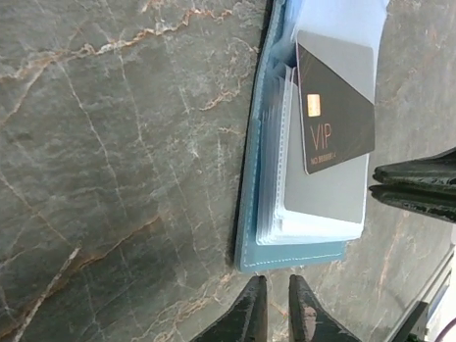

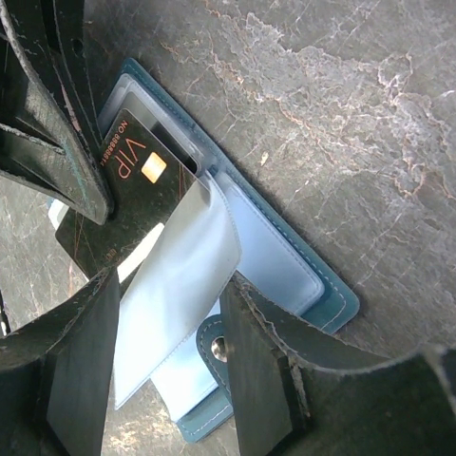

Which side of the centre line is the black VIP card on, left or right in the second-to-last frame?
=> right
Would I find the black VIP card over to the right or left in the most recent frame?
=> left
